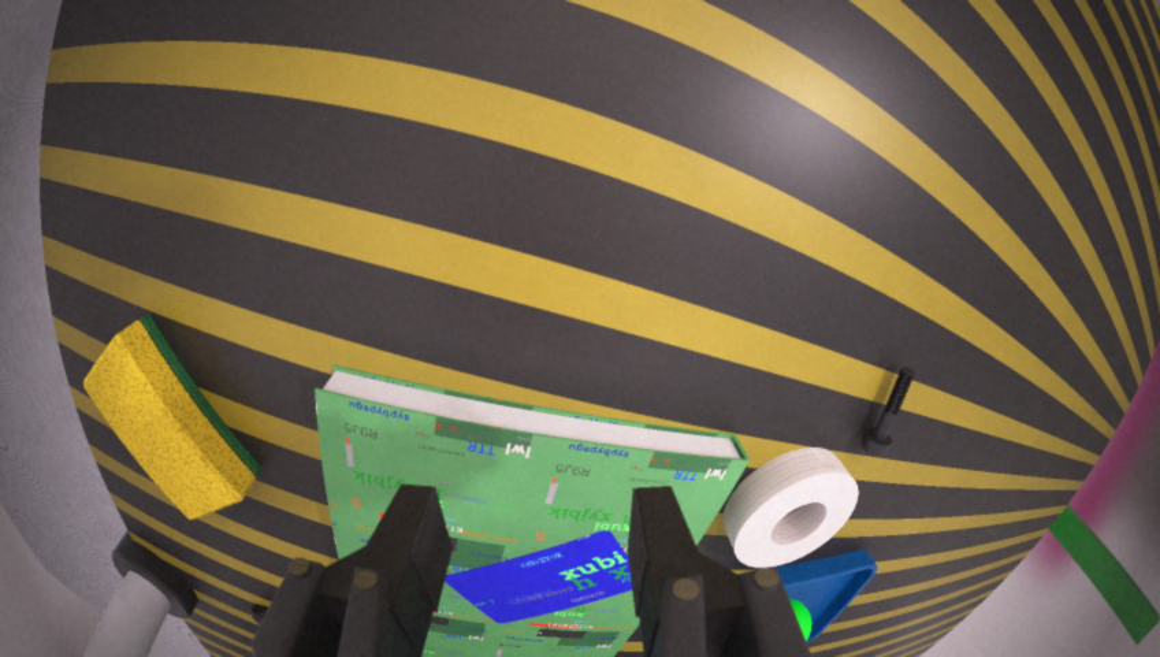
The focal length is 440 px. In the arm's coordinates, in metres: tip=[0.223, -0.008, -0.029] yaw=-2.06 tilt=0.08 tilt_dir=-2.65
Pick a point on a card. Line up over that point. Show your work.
Card: at (547, 579)
Spot straight below the gripper: (535, 377)
Offset right in the image ≈ -0.002 m
Offset up in the image ≈ -0.103 m
Image right, in the arm's axes = (cos(yaw), sin(yaw)) = (cos(-2.06), sin(-2.06)) = (-0.470, -0.883)
Image up, in the arm's axes = (-sin(yaw), cos(yaw)) = (0.883, -0.470)
Move = offset right * image right + offset up * image up = -0.002 * (-0.470, -0.883) + (-0.103) * (0.883, -0.470) = (-0.090, 0.050) m
New position = tip + move = (0.223, -0.008) + (-0.090, 0.050) = (0.133, 0.042) m
Distance to move = sqrt((-0.090)^2 + 0.050^2) = 0.103 m
Lined up before the move (within 0.02 m)? 0.103 >= 0.02, so no
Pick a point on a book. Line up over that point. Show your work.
Book: at (509, 493)
Spot straight below the gripper: (535, 377)
Offset right in the image ≈ -0.013 m
Offset up in the image ≈ -0.041 m
Image right, in the arm's axes = (cos(yaw), sin(yaw)) = (cos(-2.06), sin(-2.06)) = (-0.470, -0.883)
Image up, in the arm's axes = (-sin(yaw), cos(yaw)) = (0.883, -0.470)
Move = offset right * image right + offset up * image up = -0.013 * (-0.470, -0.883) + (-0.041) * (0.883, -0.470) = (-0.030, 0.031) m
New position = tip + move = (0.223, -0.008) + (-0.030, 0.031) = (0.193, 0.023) m
Distance to move = sqrt((-0.030)^2 + 0.031^2) = 0.043 m
Lined up before the move (within 0.02 m)? 0.043 >= 0.02, so no
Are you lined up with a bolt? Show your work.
Bolt: at (878, 434)
Spot straight below the gripper: (535, 377)
Offset right in the image ≈ 0.162 m
Offset up in the image ≈ -0.042 m
Image right, in the arm's axes = (cos(yaw), sin(yaw)) = (cos(-2.06), sin(-2.06)) = (-0.470, -0.883)
Image up, in the arm's axes = (-sin(yaw), cos(yaw)) = (0.883, -0.470)
Move = offset right * image right + offset up * image up = 0.162 * (-0.470, -0.883) + (-0.042) * (0.883, -0.470) = (-0.113, -0.123) m
New position = tip + move = (0.223, -0.008) + (-0.113, -0.123) = (0.110, -0.131) m
Distance to move = sqrt((-0.113)^2 + (-0.123)^2) = 0.167 m
Lined up (within 0.02 m)? 0.167 >= 0.02, so no
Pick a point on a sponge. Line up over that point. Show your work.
Sponge: at (168, 422)
Spot straight below the gripper: (535, 377)
Offset right in the image ≈ -0.160 m
Offset up in the image ≈ -0.005 m
Image right, in the arm's axes = (cos(yaw), sin(yaw)) = (cos(-2.06), sin(-2.06)) = (-0.470, -0.883)
Image up, in the arm's axes = (-sin(yaw), cos(yaw)) = (0.883, -0.470)
Move = offset right * image right + offset up * image up = -0.160 * (-0.470, -0.883) + (-0.005) * (0.883, -0.470) = (0.071, 0.144) m
New position = tip + move = (0.223, -0.008) + (0.071, 0.144) = (0.294, 0.136) m
Distance to move = sqrt(0.071^2 + 0.144^2) = 0.161 m
Lined up before the move (within 0.02 m)? 0.161 >= 0.02, so no
